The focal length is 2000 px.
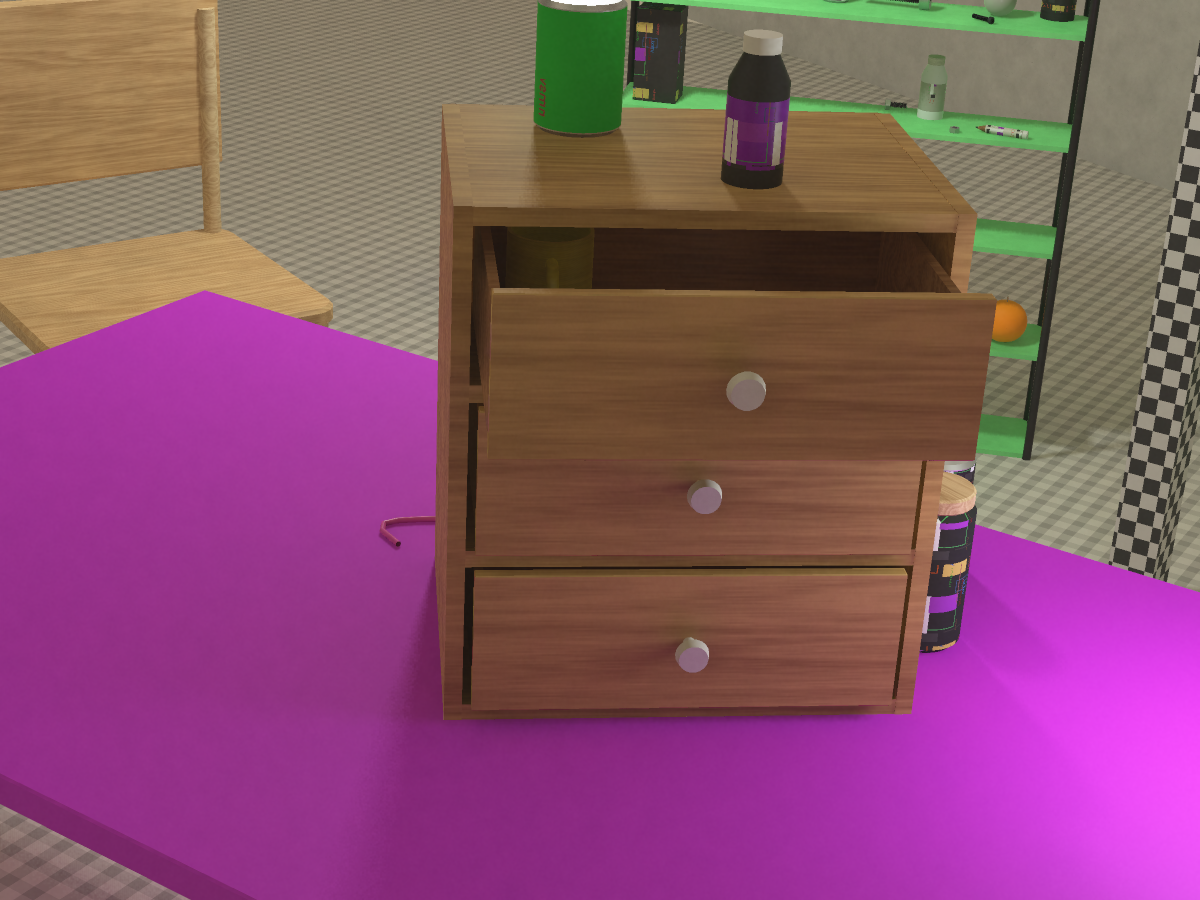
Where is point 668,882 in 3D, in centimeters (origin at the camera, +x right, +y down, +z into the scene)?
(5.1, 31.9, 147.5)

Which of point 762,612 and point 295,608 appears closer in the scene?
point 762,612

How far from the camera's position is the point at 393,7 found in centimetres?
688.6

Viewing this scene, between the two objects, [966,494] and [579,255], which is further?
[966,494]

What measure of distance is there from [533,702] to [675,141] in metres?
0.480

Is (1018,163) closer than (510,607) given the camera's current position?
No

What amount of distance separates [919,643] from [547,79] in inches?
22.14

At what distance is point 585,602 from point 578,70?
43.4 centimetres

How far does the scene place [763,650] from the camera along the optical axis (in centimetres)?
165.1

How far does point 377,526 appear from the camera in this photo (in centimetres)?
197.6

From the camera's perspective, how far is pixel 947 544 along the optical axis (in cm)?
175.0

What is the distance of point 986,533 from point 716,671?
19.15 inches

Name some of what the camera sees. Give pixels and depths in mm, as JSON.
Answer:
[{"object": "can", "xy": [580, 66], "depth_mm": 1632}]

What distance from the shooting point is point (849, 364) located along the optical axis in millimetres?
1410

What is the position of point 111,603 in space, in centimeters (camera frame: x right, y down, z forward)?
(-44.3, 13.9, 181.2)

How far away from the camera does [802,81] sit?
20.393 ft

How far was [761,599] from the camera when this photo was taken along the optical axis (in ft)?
5.348

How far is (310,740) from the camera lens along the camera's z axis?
63.94 inches
